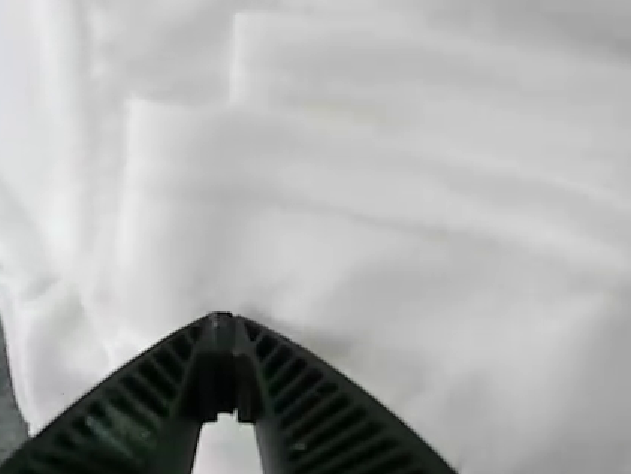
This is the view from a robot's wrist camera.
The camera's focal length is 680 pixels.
Prompt: How far is point 440,193 from me, looking through this camera? Don't use digits.
Response: Thirteen centimetres.

Prompt: Range to point 239,334? Don't use digits.
Response: Twelve centimetres.

Prompt: What distance is point 355,105 from the camera at? Don't use digits.
Response: Thirteen centimetres.

Prompt: Report the point-to-point distance between point 594,254 and point 440,193. Don't use digits.
Response: Three centimetres.

Prompt: Estimate, in the real 3D scene, the distance from point 355,105 to point 553,180. Don't use digits.
Response: Four centimetres.

